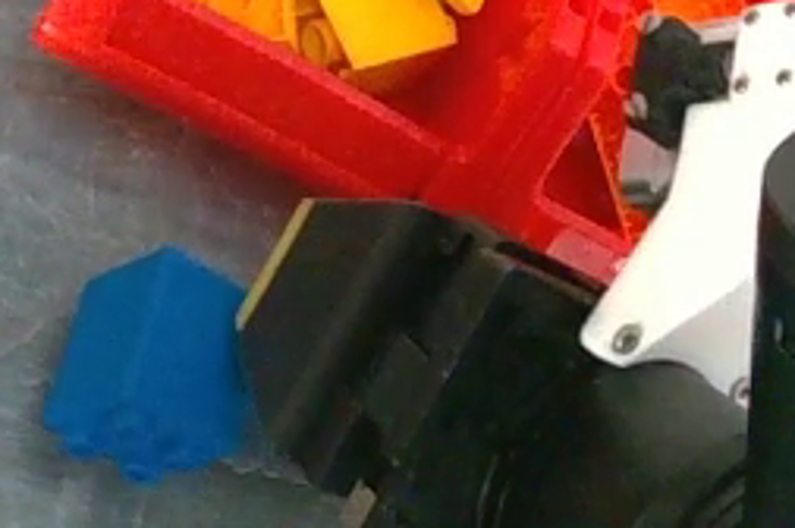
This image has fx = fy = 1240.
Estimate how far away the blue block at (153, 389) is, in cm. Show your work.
Real span: about 5.0 cm
Edges: (126, 476), (196, 258)
Apparent span = sqrt((196 - 126)^2 + (476 - 258)^2) = 229 px
Depth = focal length * real span / apparent span = 1240 * 5.0 / 229 = 27.1 cm
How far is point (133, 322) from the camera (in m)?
0.276
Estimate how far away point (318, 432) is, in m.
0.248
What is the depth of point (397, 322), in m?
0.248
